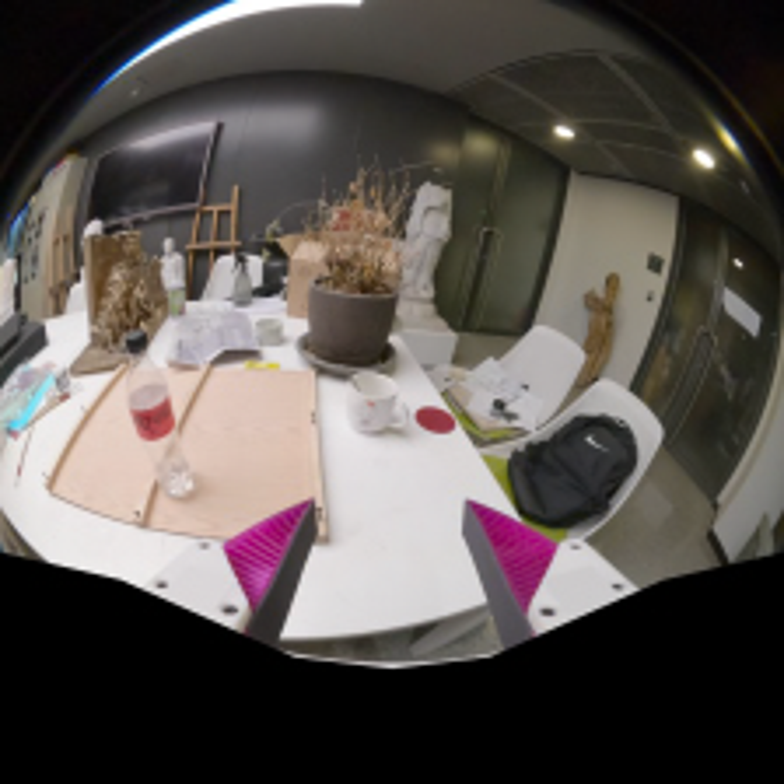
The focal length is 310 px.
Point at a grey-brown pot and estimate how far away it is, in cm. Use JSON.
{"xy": [344, 327], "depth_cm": 68.1}
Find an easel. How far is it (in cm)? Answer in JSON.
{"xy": [215, 243], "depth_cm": 200.3}
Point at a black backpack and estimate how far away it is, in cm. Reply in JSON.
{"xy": [568, 477], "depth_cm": 79.6}
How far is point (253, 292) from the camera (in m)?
1.742
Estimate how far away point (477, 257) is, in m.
3.172
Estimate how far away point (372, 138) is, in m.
2.013
